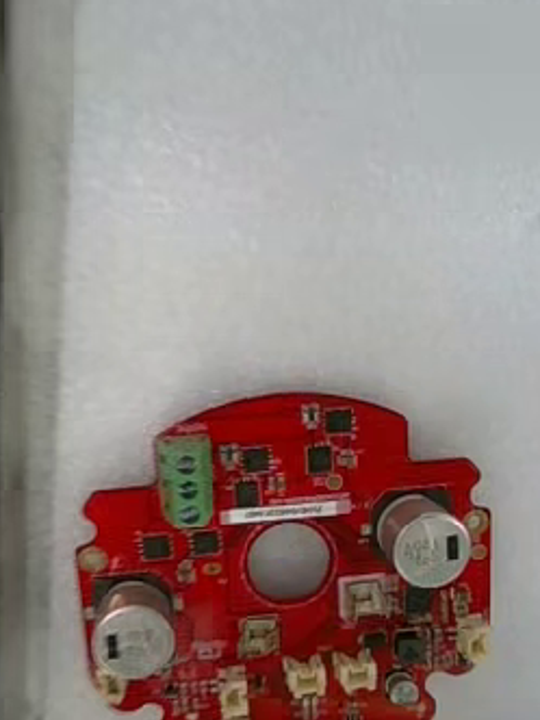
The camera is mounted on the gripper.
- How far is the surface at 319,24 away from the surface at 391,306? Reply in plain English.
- distance from the surface at 319,24 to the surface at 391,306 is roughly 0.055 m
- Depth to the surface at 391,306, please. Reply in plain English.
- The surface at 391,306 sits 0.180 m from the camera.
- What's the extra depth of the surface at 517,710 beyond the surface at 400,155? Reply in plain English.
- Relative to the surface at 400,155, the surface at 517,710 is further back by 0.041 m.
